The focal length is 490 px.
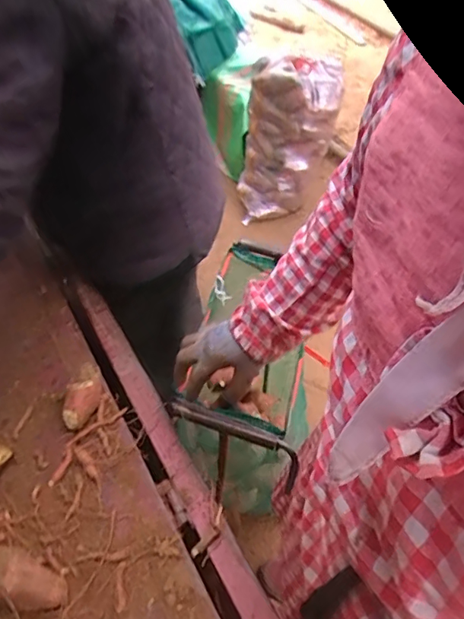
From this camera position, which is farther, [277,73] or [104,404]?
[277,73]

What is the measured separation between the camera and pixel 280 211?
82.85 inches

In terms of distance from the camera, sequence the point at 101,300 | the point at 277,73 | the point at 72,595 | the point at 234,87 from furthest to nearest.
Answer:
the point at 234,87 → the point at 277,73 → the point at 101,300 → the point at 72,595

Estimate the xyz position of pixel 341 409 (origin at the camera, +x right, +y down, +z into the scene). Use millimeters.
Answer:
(71, 65, 321)

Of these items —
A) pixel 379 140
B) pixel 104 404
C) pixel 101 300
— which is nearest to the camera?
pixel 379 140

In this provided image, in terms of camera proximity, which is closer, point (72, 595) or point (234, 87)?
point (72, 595)

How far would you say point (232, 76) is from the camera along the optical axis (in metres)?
2.154

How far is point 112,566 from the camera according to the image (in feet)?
1.830

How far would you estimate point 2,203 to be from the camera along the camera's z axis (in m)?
0.495

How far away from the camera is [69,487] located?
0.615 meters

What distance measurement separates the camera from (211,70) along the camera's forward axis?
209.4 cm

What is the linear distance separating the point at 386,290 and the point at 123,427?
19.53 inches

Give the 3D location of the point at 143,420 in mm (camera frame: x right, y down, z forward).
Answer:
(-125, 156, 696)

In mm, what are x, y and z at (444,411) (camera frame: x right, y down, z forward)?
(91, 44, 211)

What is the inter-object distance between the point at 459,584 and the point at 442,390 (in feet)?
0.305

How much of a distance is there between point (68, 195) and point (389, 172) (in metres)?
0.473

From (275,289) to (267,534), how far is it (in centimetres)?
88.3

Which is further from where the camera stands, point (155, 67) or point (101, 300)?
point (101, 300)

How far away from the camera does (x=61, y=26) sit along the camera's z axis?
1.500ft

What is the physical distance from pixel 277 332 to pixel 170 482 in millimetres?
243

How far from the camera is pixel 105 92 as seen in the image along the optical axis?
1.785 feet

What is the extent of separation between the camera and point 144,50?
55.2 cm

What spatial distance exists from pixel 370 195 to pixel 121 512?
49.7cm
